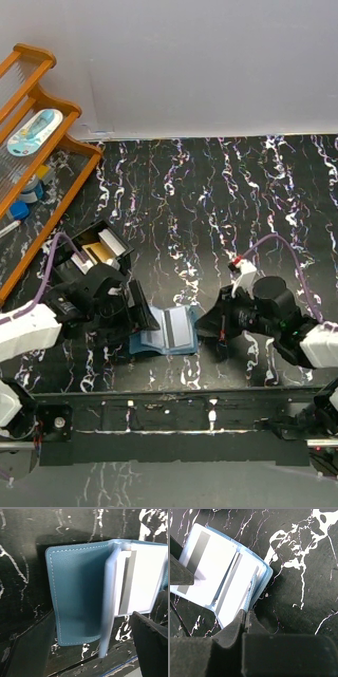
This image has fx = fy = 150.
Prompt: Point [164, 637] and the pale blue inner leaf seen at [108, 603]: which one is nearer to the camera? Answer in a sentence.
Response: For point [164, 637] versus the pale blue inner leaf seen at [108, 603], closer to the camera is point [164, 637].

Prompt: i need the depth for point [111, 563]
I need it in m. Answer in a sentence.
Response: Judging by eye, point [111, 563] is 0.118 metres from the camera.

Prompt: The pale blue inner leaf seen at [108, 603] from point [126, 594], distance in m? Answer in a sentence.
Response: The segment joining the pale blue inner leaf seen at [108, 603] and point [126, 594] has a length of 0.056 metres.

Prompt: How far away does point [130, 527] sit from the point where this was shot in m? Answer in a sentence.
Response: The distance from the camera to point [130, 527] is 0.157 metres.

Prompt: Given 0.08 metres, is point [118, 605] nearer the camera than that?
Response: No.

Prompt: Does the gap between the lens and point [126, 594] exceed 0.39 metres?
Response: No.

